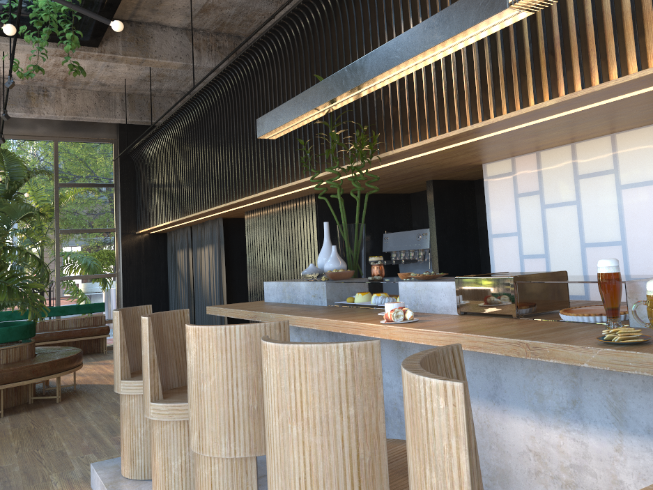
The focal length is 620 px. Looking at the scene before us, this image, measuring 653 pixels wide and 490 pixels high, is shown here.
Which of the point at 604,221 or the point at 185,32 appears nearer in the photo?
the point at 604,221

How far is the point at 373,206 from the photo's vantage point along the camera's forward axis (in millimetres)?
6769

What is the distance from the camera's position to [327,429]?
1.67 meters

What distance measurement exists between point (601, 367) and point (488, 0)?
1.61 meters

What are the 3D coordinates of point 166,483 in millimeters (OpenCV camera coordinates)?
(-742, 1116, 3097)

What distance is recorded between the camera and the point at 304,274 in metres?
4.13

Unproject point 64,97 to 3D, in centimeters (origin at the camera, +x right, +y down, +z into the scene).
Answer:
(-433, -245, 1053)

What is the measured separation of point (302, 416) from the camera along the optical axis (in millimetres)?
1699

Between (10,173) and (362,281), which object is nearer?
(362,281)

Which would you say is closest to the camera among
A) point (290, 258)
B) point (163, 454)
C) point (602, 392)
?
point (602, 392)

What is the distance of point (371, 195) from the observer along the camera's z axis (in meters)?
6.77

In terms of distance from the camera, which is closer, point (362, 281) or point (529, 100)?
point (529, 100)

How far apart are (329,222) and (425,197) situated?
112cm

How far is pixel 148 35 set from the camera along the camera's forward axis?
25.7 feet

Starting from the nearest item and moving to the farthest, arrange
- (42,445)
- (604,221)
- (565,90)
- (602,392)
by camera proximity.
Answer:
(602,392), (565,90), (604,221), (42,445)

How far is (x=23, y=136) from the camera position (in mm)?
10980

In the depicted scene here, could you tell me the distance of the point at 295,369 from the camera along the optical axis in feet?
5.61

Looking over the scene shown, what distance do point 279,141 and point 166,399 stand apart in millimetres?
3364

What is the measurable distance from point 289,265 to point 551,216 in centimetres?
343

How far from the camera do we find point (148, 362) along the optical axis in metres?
3.12

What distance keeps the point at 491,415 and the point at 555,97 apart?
1564 mm

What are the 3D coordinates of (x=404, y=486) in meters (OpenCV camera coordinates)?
(0.21, 0.65, 1.72)

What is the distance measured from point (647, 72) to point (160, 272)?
1038cm
